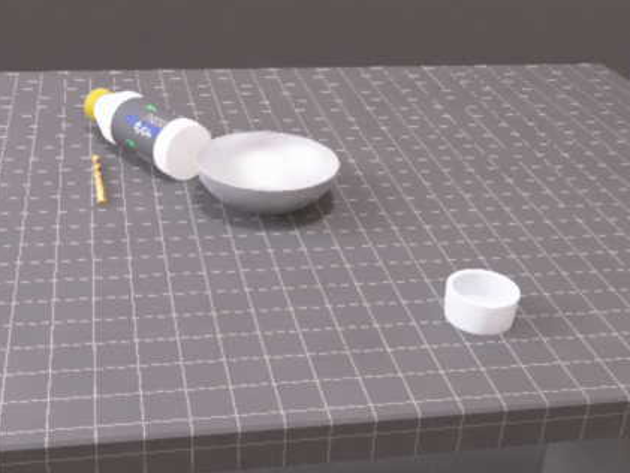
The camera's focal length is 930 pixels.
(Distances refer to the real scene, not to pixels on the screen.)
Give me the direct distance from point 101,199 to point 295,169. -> Roughly 6.3 inches
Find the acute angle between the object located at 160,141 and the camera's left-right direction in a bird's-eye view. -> Roughly 46 degrees
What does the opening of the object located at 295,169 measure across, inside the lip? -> Roughly 4.3 inches
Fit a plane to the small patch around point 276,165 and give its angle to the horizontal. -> Roughly 41 degrees
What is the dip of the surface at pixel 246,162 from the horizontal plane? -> Roughly 44 degrees
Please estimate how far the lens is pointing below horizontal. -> Roughly 28 degrees
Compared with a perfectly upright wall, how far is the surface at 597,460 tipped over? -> Roughly 0 degrees
